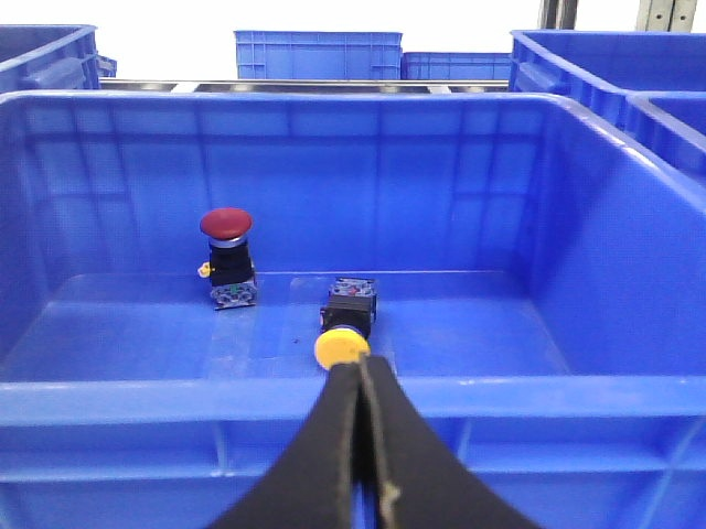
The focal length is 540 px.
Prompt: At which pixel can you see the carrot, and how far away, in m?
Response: I don't see any carrot in this image.

Prompt: Let me know the depth of pixel (x=419, y=120).
Response: Relative to the camera, pixel (x=419, y=120) sits at a depth of 0.40 meters.

